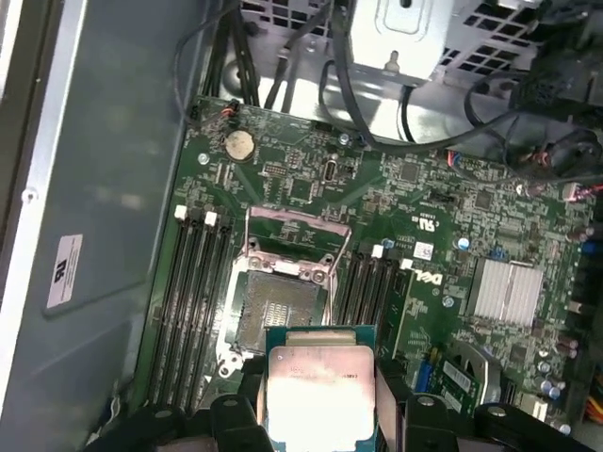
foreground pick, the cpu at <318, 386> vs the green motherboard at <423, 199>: the cpu
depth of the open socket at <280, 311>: 26.9 centimetres
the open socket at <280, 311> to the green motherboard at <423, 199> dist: 13.3 centimetres
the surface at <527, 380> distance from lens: 27.8 centimetres
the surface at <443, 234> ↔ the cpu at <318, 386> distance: 17.3 centimetres
